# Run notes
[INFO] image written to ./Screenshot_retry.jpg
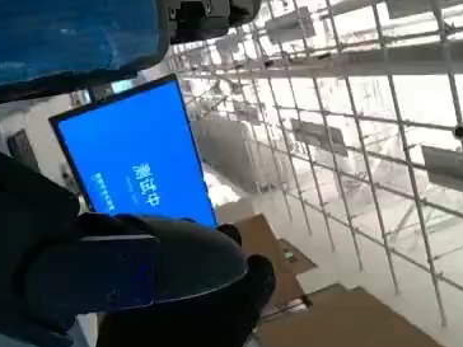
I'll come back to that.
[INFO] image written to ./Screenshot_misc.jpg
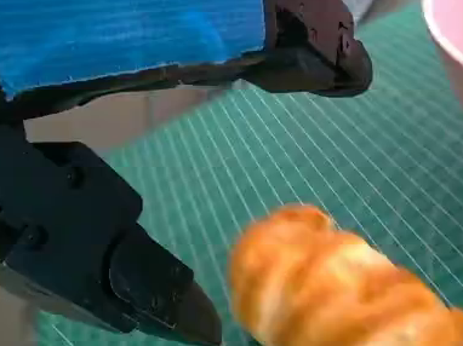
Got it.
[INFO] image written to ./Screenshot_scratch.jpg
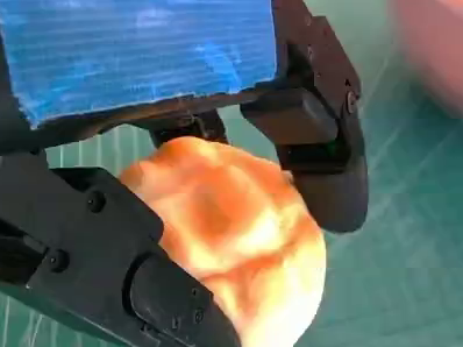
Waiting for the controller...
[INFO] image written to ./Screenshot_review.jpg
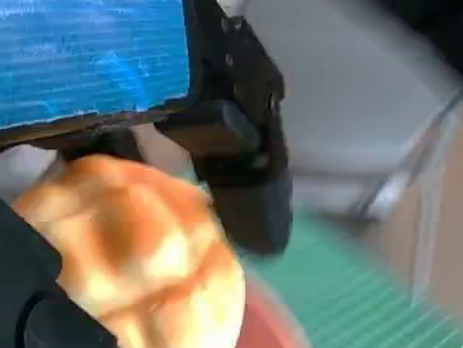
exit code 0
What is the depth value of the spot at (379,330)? Approximately 33.4 cm.
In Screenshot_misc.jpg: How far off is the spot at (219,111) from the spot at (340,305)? Roughly 22.7 cm in a straight line.
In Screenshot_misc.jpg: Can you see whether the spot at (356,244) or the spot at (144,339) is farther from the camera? That's the spot at (144,339).
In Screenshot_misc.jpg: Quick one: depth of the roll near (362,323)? The camera is 16.5 cm from the roll near (362,323).
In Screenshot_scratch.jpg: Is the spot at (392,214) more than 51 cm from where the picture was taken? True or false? false
